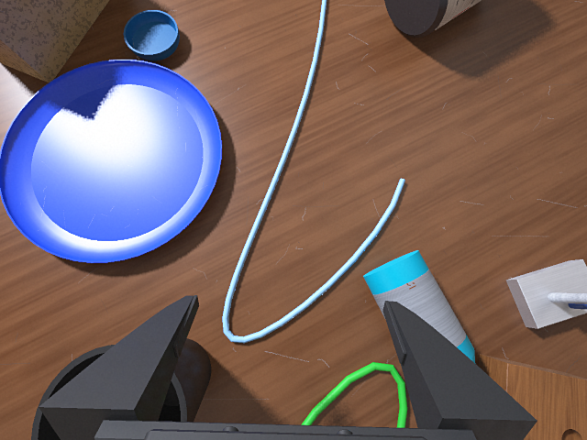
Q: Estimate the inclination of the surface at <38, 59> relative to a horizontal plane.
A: Approximately 90°
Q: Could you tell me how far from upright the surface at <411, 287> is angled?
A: Approximately 83°
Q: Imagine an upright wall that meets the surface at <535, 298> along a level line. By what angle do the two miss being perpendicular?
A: Approximately 0°
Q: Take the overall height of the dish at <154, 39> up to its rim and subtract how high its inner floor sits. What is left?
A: Approximately 1 centimeter
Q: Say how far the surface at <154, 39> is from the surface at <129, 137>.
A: Approximately 11 centimeters
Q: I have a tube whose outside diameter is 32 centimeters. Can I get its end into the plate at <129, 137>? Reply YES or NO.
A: NO
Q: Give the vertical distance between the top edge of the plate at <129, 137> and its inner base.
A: Approximately 1 centimeter
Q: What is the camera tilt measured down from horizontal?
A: Approximately 77°
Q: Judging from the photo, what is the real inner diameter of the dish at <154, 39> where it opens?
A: Approximately 5 centimeters
